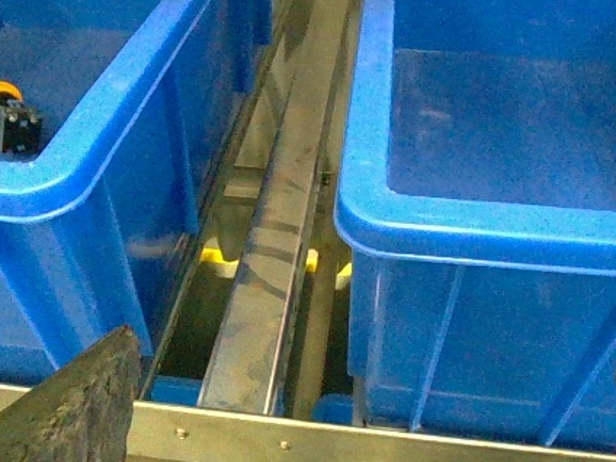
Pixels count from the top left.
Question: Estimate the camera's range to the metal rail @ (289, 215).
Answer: 401 millimeters.

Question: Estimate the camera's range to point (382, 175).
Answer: 209 millimeters.

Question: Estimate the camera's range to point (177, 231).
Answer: 387 millimeters.

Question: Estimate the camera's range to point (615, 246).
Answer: 181 millimeters.

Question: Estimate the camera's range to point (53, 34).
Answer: 653 millimeters.

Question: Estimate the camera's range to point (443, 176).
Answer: 494 millimeters.

